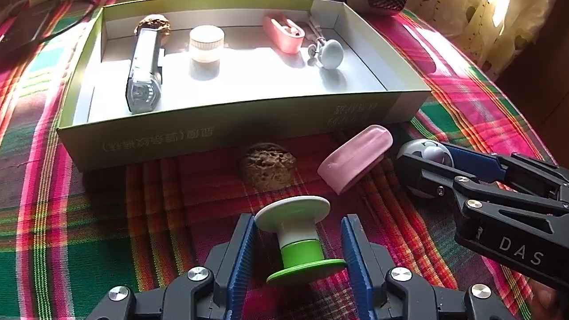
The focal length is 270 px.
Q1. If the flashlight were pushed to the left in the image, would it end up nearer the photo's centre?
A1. no

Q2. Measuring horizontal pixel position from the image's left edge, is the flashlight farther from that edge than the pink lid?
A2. no

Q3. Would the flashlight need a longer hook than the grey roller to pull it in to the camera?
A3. no

